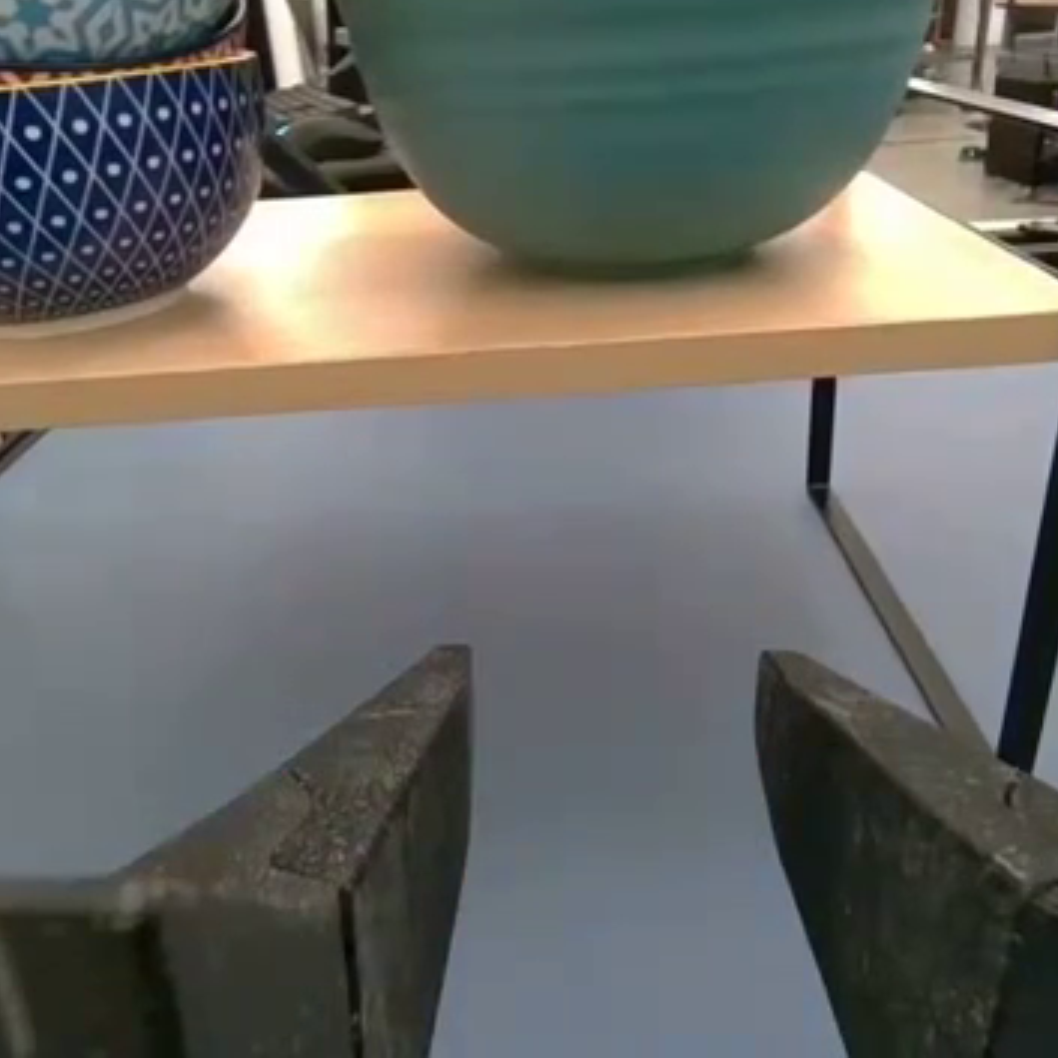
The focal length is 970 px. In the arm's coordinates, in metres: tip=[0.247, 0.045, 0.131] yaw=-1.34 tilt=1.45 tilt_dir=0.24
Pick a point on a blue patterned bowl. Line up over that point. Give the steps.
Blue patterned bowl: pixel (13, 205)
Going straight down, the gripper lands: below the picture
Gap right in the picture ≈ -0.125 m
Gap up in the picture ≈ 0.143 m
Picture right, in the arm's axes = (cos(yaw), sin(yaw)) = (cos(-1.34), sin(-1.34)) = (0.229, -0.973)
Picture up, in the arm's axes = (-sin(yaw), cos(yaw)) = (0.973, 0.229)
Move = gap right × picture right + gap up × picture up = -0.125 × (0.229, -0.973) + 0.143 × (0.973, 0.229) = (0.111, 0.154) m
Goal = tip + move = (0.247, 0.045) + (0.111, 0.154) = (0.358, 0.199) m
Distance to move = √(0.111² + 0.154²) = 0.190 m
Already lined up (within 0.02 m)? 0.190 ≥ 0.02, so no
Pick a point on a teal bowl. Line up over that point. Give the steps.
Teal bowl: pixel (630, 118)
Going straight down, the gripper lands: below the picture
Gap right in the picture ≈ 0.019 m
Gap up in the picture ≈ 0.149 m
Picture right, in the arm's axes = (cos(yaw), sin(yaw)) = (cos(-1.34), sin(-1.34)) = (0.229, -0.973)
Picture up, in the arm's axes = (-sin(yaw), cos(yaw)) = (0.973, 0.229)
Move = gap right × picture right + gap up × picture up = 0.019 × (0.229, -0.973) + 0.149 × (0.973, 0.229) = (0.149, 0.016) m
Goal = tip + move = (0.247, 0.045) + (0.149, 0.016) = (0.396, 0.061) m
Distance to move = √(0.149² + 0.016²) = 0.150 m
Already lined up (within 0.02 m)? 0.150 ≥ 0.02, so no
